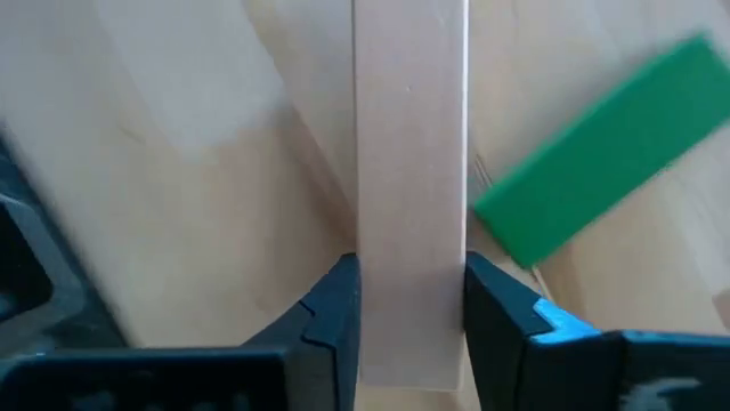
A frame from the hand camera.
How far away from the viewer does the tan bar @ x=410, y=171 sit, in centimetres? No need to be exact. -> 9
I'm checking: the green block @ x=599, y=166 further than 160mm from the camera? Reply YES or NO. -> NO
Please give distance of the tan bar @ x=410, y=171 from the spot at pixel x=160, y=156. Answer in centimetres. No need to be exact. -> 9
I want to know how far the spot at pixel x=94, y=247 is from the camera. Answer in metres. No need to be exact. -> 0.13
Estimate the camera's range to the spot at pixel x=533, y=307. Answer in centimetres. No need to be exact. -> 7
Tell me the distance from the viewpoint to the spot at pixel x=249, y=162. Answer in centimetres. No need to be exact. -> 12
